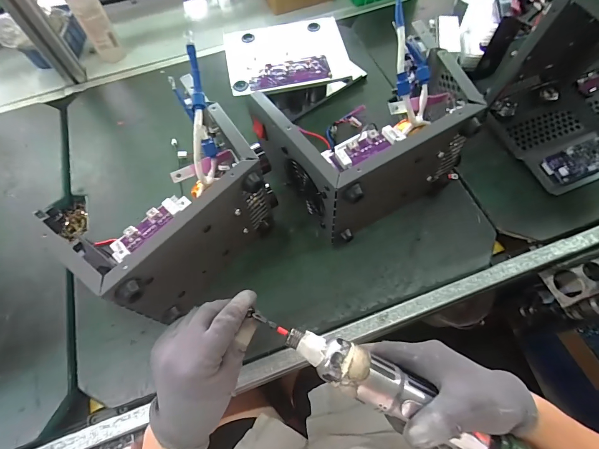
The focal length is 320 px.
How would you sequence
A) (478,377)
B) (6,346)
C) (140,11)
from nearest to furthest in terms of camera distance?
(478,377) < (6,346) < (140,11)

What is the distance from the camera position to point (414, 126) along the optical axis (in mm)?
412

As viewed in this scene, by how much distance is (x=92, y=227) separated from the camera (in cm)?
49.5

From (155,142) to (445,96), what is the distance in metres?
0.46

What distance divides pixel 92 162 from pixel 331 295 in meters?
0.47

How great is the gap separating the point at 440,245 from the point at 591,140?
28.5cm

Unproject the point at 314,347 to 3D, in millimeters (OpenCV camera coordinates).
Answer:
(13, 108, 284)

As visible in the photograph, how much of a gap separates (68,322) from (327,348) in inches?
14.56

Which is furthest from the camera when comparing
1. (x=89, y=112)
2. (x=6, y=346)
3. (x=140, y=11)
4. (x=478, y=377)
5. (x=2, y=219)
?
(x=140, y=11)

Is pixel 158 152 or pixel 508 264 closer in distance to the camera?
pixel 508 264

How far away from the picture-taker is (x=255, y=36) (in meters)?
0.57

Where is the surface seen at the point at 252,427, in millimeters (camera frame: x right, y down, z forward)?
(-76, 328, 517)

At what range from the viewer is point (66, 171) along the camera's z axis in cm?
55.2

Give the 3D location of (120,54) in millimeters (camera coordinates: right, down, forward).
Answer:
(-374, -354, 667)

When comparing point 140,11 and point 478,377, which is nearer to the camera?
point 478,377

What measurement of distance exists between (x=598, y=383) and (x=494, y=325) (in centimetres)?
27.7

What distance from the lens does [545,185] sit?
0.47 metres

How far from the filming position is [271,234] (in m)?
0.47

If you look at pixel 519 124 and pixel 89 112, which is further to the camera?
pixel 89 112

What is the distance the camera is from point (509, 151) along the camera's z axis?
19.77 inches

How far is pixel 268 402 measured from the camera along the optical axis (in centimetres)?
60.3

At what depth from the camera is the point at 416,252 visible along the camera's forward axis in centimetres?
45.2

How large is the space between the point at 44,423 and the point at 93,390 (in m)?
0.06
